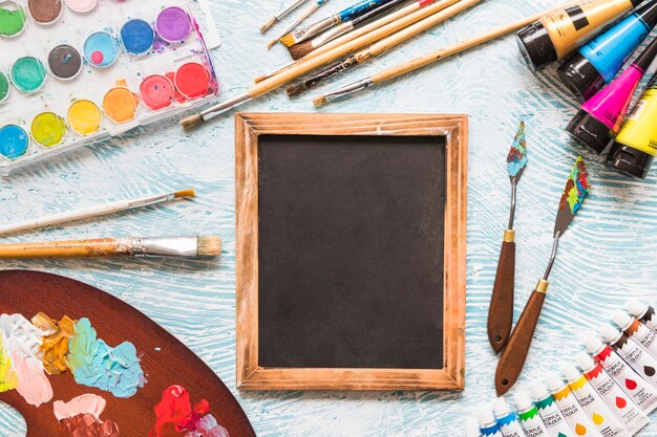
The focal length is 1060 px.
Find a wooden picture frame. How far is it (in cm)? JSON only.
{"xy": [252, 264], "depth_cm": 86.4}
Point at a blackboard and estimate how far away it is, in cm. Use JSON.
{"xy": [347, 250], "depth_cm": 86.8}
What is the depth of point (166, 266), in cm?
87.4
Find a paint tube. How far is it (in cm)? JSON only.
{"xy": [612, 394], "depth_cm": 86.8}
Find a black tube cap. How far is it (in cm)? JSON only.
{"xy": [590, 131], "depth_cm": 85.2}
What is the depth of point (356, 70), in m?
0.871
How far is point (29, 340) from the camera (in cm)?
86.2
